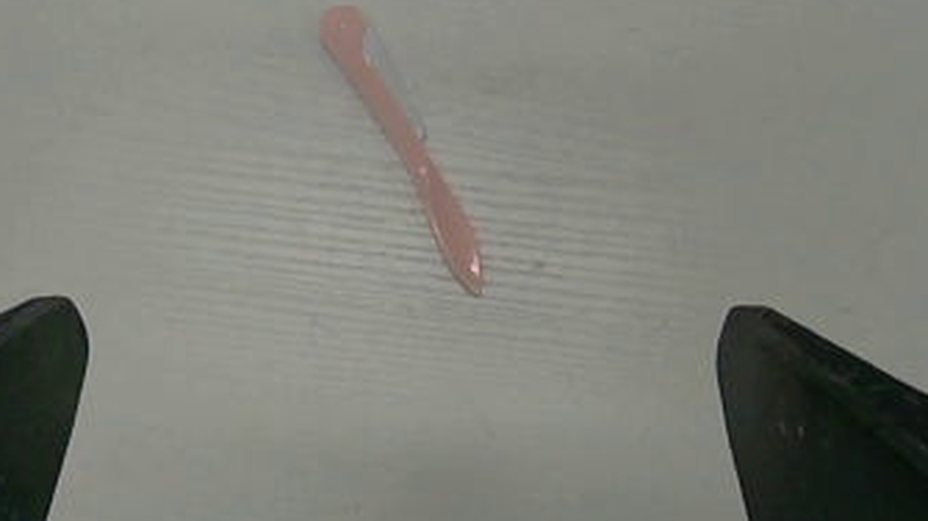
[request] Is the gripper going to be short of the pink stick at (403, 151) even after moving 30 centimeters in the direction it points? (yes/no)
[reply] no
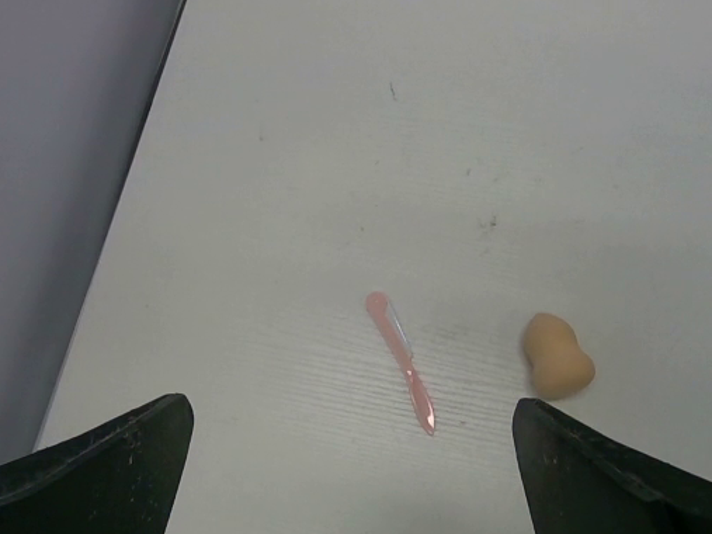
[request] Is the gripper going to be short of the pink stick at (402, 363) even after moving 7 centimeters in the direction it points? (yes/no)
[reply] yes
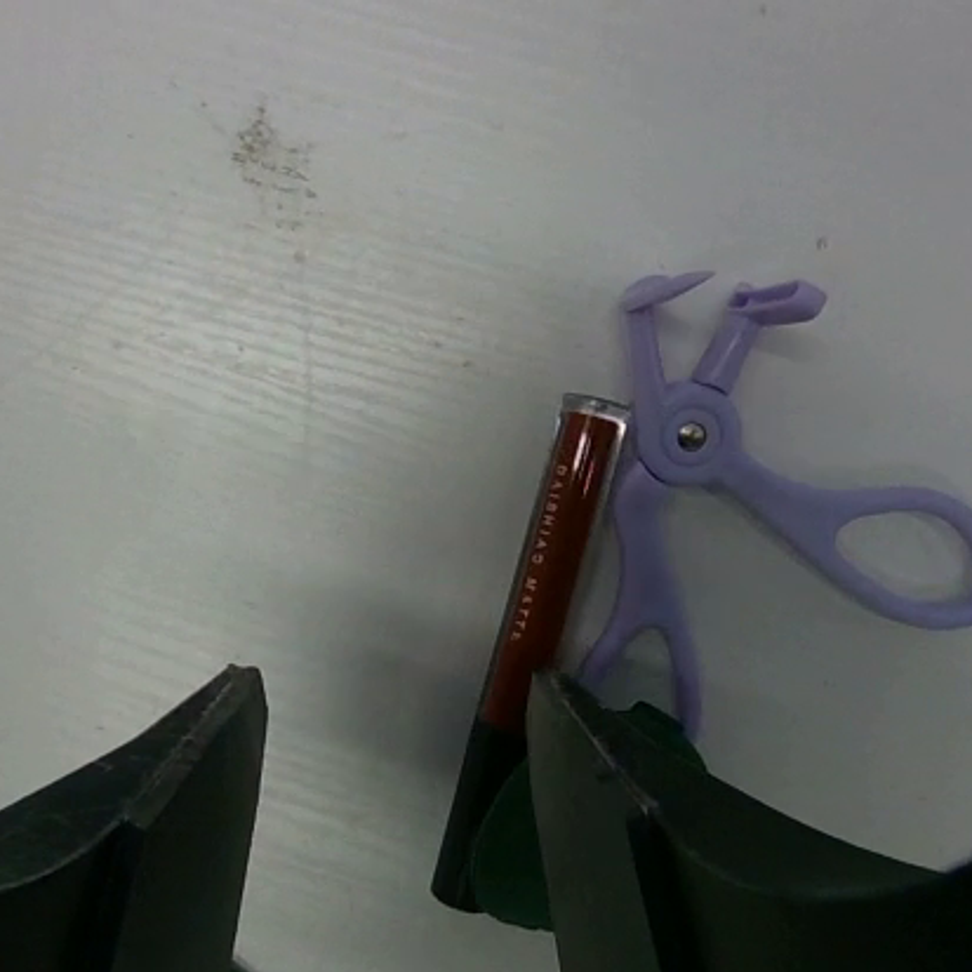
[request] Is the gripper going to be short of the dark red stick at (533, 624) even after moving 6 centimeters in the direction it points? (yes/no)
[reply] no
